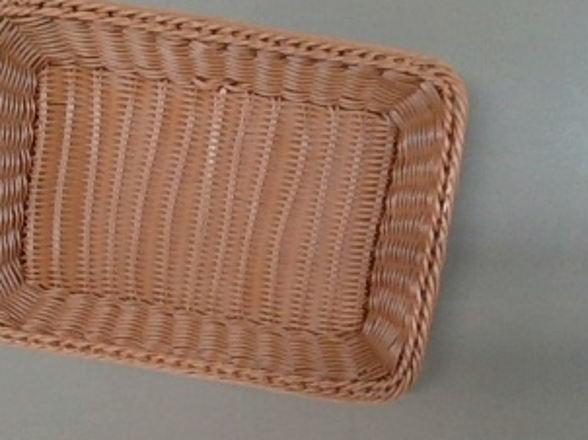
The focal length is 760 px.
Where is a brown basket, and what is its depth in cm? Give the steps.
Pixel: (197, 195)
Opposite edges: (169, 368), (229, 21)
Apparent span = √((229 - 169)² + (368 - 21)²) = 352 px
True span ≈ 24.6 cm
Distance = focal length · true span / apparent span = 760 · 24.6 / 352 = 53.1 cm
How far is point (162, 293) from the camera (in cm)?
59.9
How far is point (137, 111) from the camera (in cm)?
58.0
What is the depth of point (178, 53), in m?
0.54
